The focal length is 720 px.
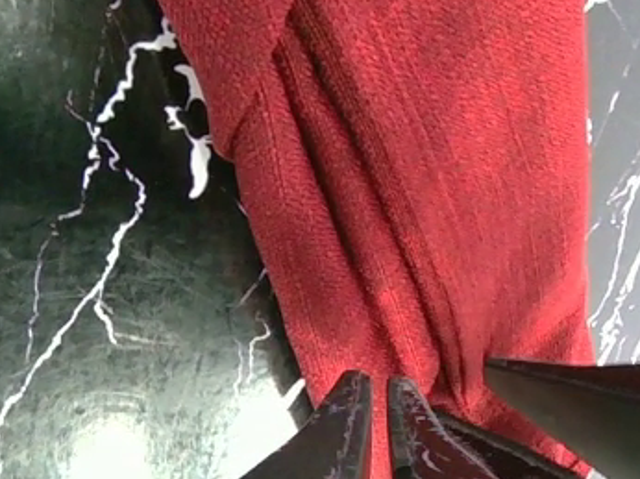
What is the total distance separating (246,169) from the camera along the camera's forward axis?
0.14 metres

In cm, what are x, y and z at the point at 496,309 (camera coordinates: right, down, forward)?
(4.9, 2.0, 19.7)

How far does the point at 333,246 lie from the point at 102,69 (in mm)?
57

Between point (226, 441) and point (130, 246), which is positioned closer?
point (130, 246)

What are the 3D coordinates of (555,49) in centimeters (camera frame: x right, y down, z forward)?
(5.2, -4.2, 15.9)

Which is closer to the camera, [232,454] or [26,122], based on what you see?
[26,122]

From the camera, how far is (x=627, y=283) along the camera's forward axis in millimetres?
293

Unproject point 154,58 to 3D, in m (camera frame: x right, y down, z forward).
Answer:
(-0.027, -0.029, 0.122)

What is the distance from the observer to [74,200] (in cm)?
12.4

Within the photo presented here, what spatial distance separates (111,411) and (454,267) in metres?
0.08

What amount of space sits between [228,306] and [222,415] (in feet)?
0.10

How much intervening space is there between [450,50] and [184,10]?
5.4 cm

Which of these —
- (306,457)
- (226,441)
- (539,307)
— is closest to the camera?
(306,457)

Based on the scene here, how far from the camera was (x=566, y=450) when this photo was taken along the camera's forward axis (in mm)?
211

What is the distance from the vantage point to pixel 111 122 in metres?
0.12

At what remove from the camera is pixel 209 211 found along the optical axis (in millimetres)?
142

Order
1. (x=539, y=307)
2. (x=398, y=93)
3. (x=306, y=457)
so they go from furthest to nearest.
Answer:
1. (x=539, y=307)
2. (x=398, y=93)
3. (x=306, y=457)

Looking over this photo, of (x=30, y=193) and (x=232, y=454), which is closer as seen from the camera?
(x=30, y=193)

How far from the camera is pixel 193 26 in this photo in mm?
117

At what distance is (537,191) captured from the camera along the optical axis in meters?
0.18

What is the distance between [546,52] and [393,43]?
0.144 ft

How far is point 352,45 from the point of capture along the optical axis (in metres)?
0.13
